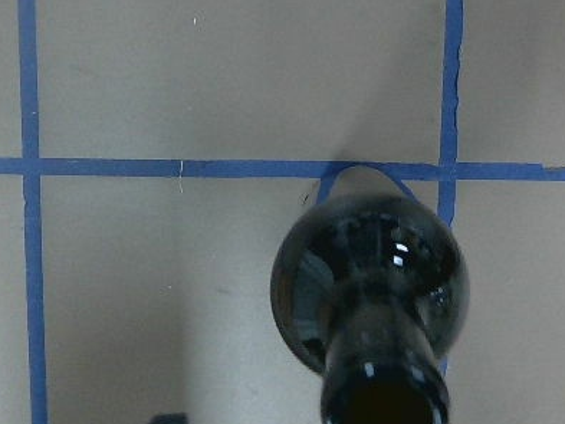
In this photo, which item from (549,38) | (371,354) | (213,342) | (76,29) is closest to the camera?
(371,354)

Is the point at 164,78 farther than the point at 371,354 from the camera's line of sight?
Yes

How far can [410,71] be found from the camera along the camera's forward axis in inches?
14.49

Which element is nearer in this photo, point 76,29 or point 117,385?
point 76,29

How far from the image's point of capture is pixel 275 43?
373mm

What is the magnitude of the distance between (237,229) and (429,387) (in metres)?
0.246

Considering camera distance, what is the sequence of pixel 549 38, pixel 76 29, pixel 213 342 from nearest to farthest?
pixel 549 38 → pixel 76 29 → pixel 213 342

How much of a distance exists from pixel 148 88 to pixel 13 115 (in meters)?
0.080

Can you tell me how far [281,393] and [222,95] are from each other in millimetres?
181

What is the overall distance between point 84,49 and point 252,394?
0.225 m

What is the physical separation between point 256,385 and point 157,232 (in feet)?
0.360

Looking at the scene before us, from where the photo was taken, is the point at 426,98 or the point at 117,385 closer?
the point at 426,98

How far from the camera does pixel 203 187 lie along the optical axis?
39.1cm

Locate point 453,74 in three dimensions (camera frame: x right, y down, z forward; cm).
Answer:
(9.6, -7.8, 36.6)

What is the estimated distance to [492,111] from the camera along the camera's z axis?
1.205 ft

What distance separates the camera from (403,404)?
15.7 centimetres

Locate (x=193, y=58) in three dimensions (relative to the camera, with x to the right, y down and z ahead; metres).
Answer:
(-0.050, -0.087, 0.379)

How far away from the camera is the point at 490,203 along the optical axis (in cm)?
37.6

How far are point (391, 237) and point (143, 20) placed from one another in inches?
8.95

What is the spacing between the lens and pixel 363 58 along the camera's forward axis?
36.9cm

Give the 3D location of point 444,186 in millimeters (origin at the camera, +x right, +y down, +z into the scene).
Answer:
(94, -15, 377)

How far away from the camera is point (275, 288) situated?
248mm

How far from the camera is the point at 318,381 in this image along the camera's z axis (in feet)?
1.326
